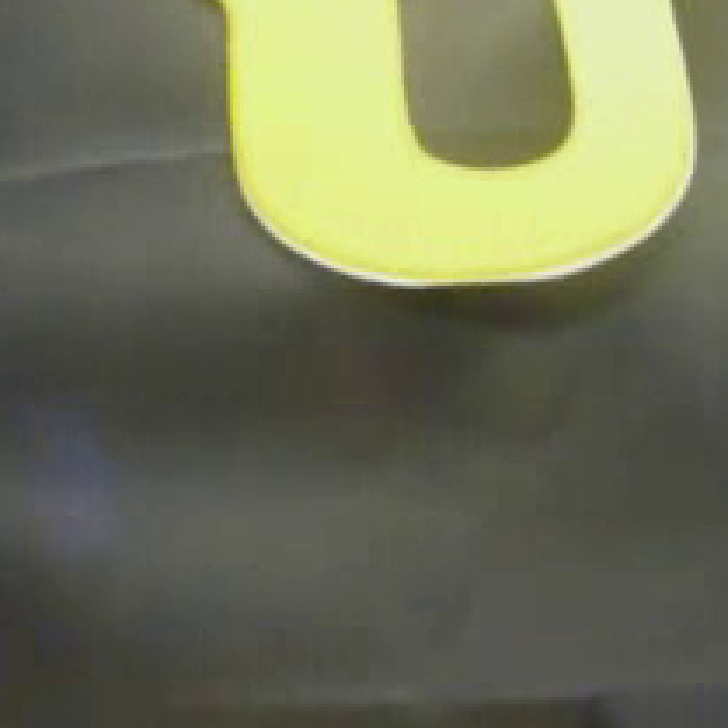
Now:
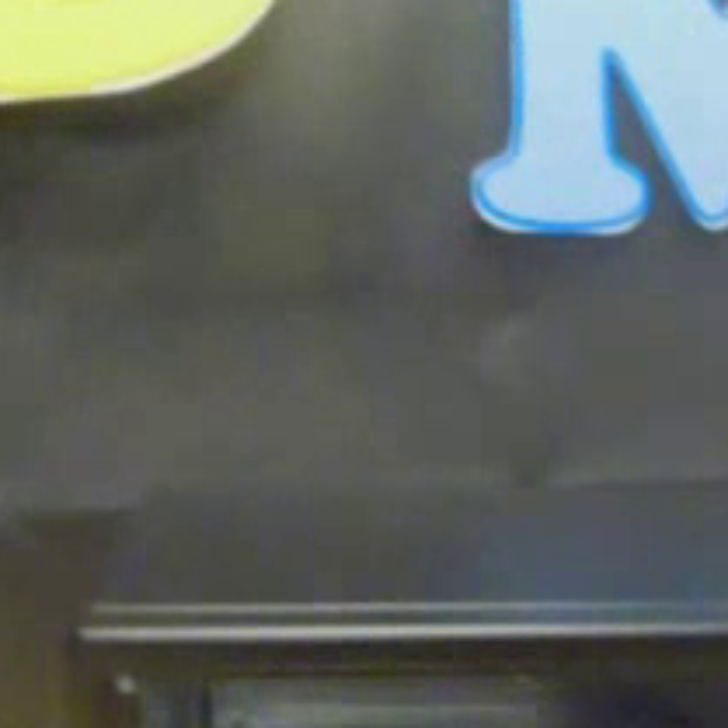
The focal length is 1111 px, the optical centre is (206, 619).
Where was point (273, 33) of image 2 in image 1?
[684, 216]
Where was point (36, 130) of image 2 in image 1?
[456, 312]
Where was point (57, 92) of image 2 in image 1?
[487, 277]
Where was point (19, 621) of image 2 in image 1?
out of view
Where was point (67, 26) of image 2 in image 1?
[491, 206]
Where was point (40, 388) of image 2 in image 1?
[474, 573]
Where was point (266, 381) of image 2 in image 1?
[692, 569]
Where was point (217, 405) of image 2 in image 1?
[646, 593]
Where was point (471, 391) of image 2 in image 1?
out of view
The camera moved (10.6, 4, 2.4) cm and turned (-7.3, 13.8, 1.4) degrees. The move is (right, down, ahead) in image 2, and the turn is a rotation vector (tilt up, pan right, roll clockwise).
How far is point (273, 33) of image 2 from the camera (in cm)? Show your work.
Match in image 1: (684, 216)
Lens distortion: too large to triangulate
Depth ≈ 61.9 cm
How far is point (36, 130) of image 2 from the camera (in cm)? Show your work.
Match in image 1: (456, 312)
Lens distortion: too large to triangulate
Depth ≈ 63.7 cm
